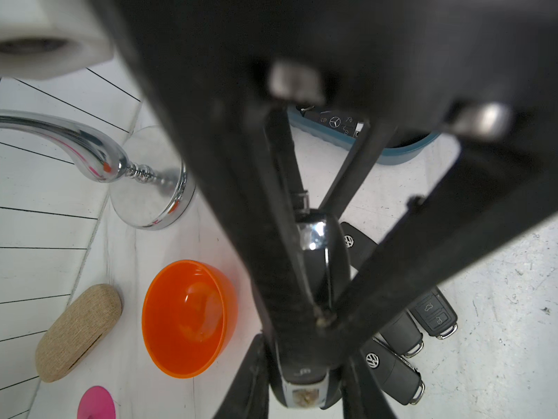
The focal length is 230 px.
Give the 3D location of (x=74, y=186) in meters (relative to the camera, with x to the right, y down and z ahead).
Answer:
(-0.319, -0.034, 0.405)

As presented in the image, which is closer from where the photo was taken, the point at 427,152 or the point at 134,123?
the point at 427,152

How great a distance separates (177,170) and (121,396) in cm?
29.8

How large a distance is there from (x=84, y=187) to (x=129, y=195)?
113mm

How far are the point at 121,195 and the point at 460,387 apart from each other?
0.465 m

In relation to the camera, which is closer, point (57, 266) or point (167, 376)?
point (167, 376)

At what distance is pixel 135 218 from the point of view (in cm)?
35.4

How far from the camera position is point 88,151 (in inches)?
11.32

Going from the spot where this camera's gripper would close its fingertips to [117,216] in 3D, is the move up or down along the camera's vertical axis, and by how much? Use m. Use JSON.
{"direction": "up", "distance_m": 0.040}

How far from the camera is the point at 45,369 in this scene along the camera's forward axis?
357mm

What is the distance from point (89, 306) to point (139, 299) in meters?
0.062

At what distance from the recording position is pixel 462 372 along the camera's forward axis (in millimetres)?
200

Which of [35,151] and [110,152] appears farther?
[35,151]

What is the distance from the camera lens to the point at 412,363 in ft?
0.709

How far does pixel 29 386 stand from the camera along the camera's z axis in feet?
1.352

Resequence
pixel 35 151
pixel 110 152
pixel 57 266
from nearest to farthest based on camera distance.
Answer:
pixel 110 152, pixel 35 151, pixel 57 266

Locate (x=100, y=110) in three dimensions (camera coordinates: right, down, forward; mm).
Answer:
(-284, -148, 408)

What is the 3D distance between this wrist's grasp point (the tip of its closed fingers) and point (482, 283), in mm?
213

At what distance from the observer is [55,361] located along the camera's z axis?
0.353m

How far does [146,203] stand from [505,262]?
424 mm

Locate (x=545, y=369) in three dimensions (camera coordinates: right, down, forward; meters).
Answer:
(0.229, 0.129, 0.178)

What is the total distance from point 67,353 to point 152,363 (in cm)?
12.1

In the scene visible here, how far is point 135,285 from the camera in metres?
0.360

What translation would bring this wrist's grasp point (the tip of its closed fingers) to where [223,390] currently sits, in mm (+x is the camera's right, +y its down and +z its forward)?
(-74, 151, 191)

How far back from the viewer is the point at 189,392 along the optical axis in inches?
11.93

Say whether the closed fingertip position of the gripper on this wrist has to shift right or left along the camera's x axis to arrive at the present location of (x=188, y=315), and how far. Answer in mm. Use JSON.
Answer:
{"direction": "left", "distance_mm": 117}

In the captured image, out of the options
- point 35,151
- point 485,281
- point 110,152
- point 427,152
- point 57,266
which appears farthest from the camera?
point 57,266
